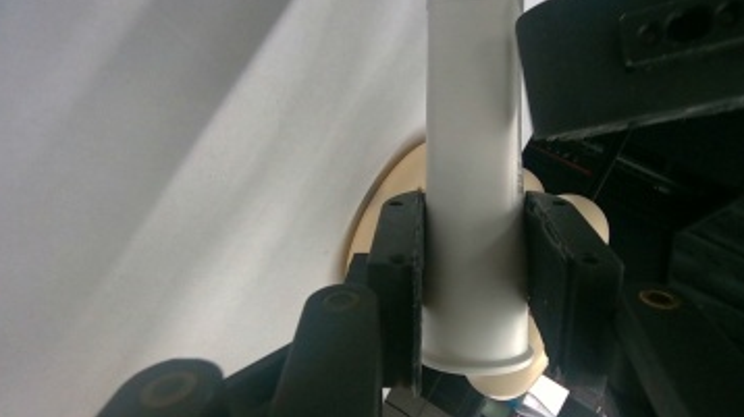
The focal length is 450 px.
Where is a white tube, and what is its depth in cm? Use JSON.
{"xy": [474, 339], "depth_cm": 8.5}
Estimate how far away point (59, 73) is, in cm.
7.2
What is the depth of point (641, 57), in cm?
6.7
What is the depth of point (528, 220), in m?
0.084
